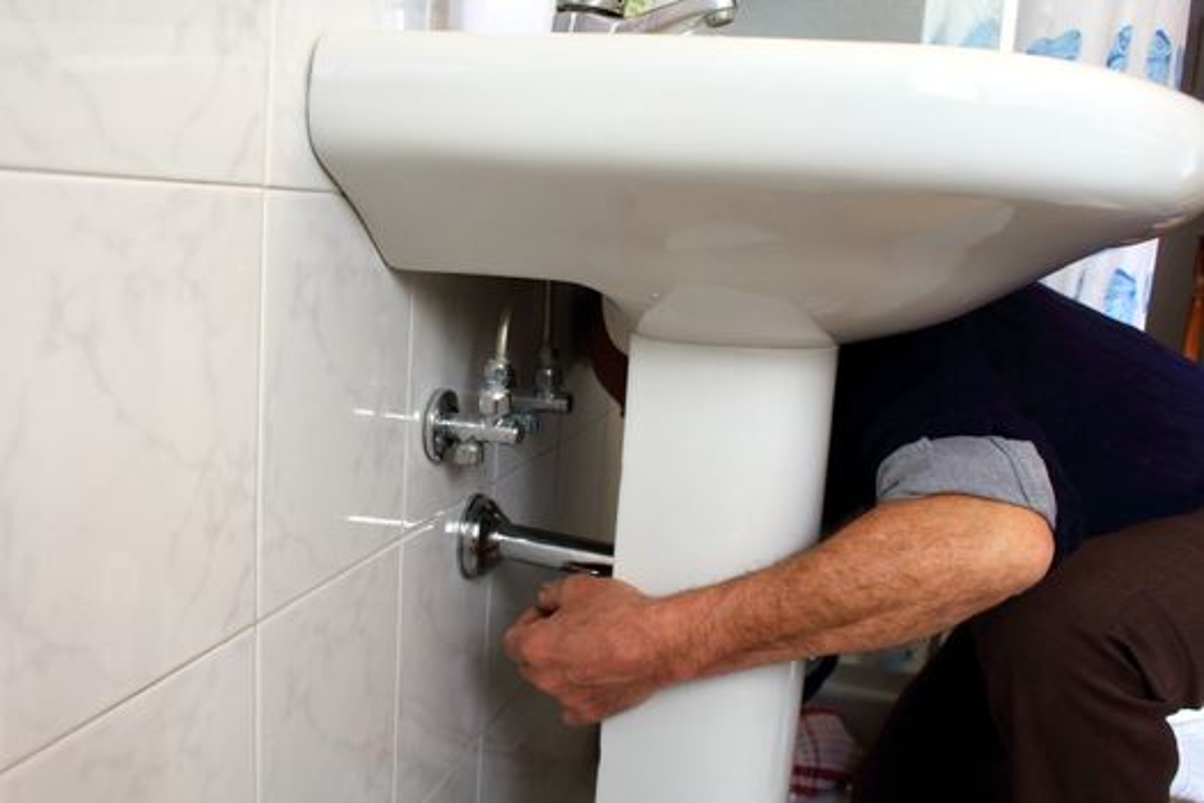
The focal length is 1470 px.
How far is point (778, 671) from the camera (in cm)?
97.2
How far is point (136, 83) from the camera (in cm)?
70.9
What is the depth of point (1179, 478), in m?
1.08
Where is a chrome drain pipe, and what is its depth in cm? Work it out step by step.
Pixel: (519, 544)
Edges: (448, 528), (613, 563)
Size in the image = sqrt((613 - 448)^2 + (563 - 528)^2) = 169 px
True size: about 13.0 cm
Distance = focal length * true size / size in the image = 1470 * 13.0 / 169 = 113.1 cm
